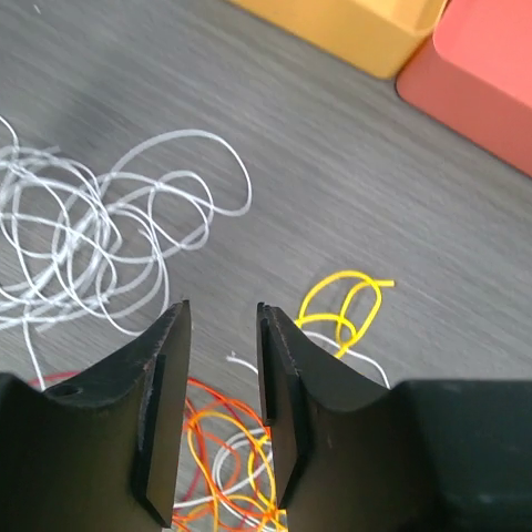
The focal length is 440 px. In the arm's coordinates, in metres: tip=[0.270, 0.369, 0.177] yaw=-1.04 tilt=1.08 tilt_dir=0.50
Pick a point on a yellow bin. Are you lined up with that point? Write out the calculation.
Yellow bin: at (372, 33)
Where the gripper would land if lowered vertically: (214, 336)
Offset right in the picture ≈ 0.105 m
Offset up in the picture ≈ 0.207 m
Picture right, in the arm's axes = (cos(yaw), sin(yaw)) = (cos(-1.04), sin(-1.04)) = (0.506, -0.862)
Picture up, in the arm's axes = (-sin(yaw), cos(yaw)) = (0.862, 0.506)
Move = offset right × picture right + offset up × picture up = 0.105 × (0.506, -0.862) + 0.207 × (0.862, 0.506) = (0.232, 0.014) m
Target = tip + move = (0.270, 0.369) + (0.232, 0.014) = (0.502, 0.383) m
Distance to move = √(0.232² + 0.014²) = 0.232 m
Lined up (within 0.02 m)? 0.232 ≥ 0.02, so no
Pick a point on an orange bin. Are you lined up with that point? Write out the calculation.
Orange bin: at (505, 100)
Where the gripper would land if lowered vertically: (214, 336)
Offset right in the picture ≈ 0.189 m
Offset up in the picture ≈ 0.154 m
Picture right, in the arm's axes = (cos(yaw), sin(yaw)) = (cos(-1.04), sin(-1.04)) = (0.506, -0.862)
Picture up, in the arm's axes = (-sin(yaw), cos(yaw)) = (0.862, 0.506)
Move = offset right × picture right + offset up × picture up = 0.189 × (0.506, -0.862) + 0.154 × (0.862, 0.506) = (0.228, -0.085) m
Target = tip + move = (0.270, 0.369) + (0.228, -0.085) = (0.498, 0.284) m
Distance to move = √(0.228² + (-0.085)²) = 0.243 m
Lined up (within 0.02 m)? 0.243 ≥ 0.02, so no
